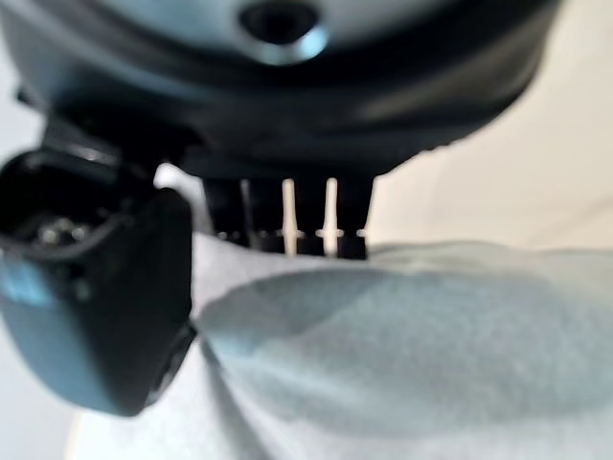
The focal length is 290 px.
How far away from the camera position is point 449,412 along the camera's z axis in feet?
0.36

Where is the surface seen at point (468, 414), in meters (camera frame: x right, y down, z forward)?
(0.061, 0.065, 0.108)

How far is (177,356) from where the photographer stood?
0.10m

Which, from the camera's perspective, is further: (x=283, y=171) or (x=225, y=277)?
(x=225, y=277)

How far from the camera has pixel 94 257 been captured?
0.06m

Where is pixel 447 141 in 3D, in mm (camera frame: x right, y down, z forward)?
(33, -23, 68)

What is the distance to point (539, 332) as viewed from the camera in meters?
0.12

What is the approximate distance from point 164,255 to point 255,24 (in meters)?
0.06

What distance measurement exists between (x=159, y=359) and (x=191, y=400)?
5.4 cm

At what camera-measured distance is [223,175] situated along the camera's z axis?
84 mm

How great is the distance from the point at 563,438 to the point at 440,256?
0.08 m

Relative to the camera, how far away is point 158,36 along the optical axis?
43 mm

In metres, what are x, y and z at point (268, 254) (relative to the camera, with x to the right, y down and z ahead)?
(-0.016, 0.006, 0.126)

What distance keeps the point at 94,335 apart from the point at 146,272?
0.02m

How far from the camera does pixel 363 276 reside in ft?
0.41

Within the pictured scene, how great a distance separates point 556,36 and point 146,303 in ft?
1.42

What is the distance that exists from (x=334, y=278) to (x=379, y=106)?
0.08 metres

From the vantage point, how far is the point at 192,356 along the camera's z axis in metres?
0.13

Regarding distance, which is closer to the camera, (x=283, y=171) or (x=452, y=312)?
(x=283, y=171)

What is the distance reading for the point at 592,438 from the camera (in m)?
0.10

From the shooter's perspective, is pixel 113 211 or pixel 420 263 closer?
pixel 113 211
